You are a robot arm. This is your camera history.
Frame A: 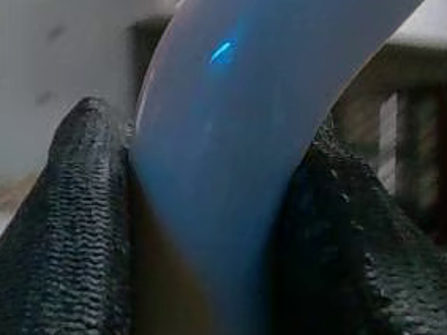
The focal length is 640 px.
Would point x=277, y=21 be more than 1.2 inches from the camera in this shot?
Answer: Yes
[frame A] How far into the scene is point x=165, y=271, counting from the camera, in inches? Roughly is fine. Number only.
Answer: 3
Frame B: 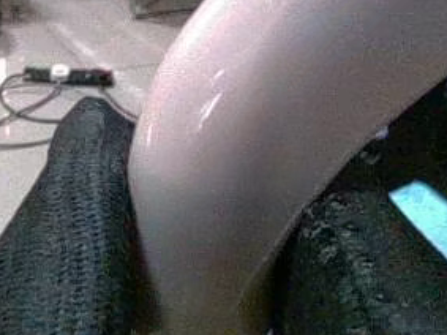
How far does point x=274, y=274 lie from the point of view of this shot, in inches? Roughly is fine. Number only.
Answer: 3
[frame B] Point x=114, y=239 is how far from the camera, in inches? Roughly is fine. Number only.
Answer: 3
